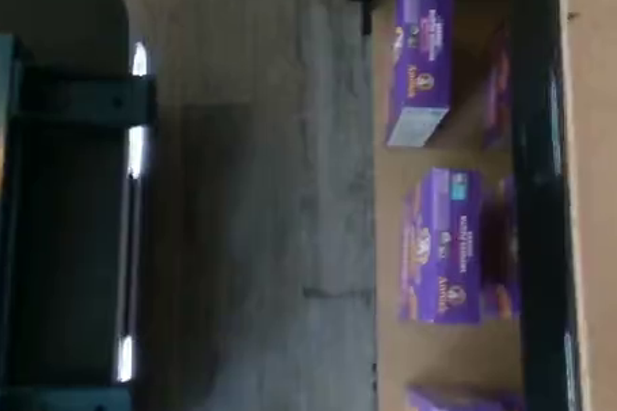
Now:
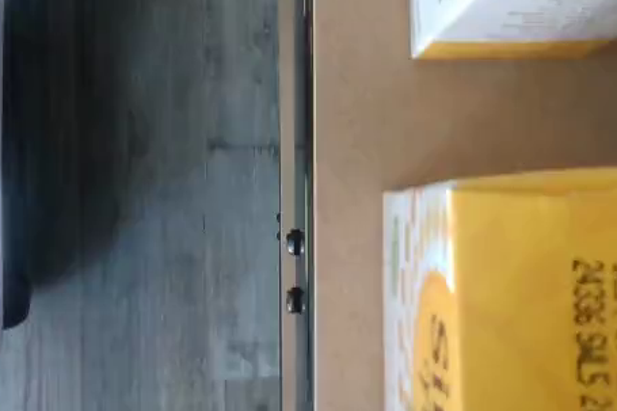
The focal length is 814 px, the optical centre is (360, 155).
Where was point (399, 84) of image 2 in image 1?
out of view
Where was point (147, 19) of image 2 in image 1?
[247, 174]
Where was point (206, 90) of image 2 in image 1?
[302, 240]
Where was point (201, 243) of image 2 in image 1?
[297, 393]
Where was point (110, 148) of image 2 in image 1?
[211, 298]
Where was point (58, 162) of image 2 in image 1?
[162, 312]
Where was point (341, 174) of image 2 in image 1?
out of view
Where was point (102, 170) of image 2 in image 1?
[203, 320]
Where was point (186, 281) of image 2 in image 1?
out of view
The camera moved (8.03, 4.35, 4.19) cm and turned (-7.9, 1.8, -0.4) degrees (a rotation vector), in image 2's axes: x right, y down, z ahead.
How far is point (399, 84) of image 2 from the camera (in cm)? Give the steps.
In image 1: out of view, so can't triangulate
Depth ≈ 24.6 cm
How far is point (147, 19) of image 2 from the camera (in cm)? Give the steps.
In image 1: (247, 174)
Lens distortion: small
Without the rotation = (247, 174) rotated by (7.9, -1.8, 0.4) degrees = (220, 60)
Shift in x = 220 - 147 = 73 px
Pixels from centre = 220 - 360 = -140 px
Depth = (focal length · move right - pixels from centre · move ahead) / shift = (814 · 8.03 - (-140) · 4.19) / 73 = (6536.42 - (-586.6)) / 73 = 7123.02 / 73 = 97.6 cm
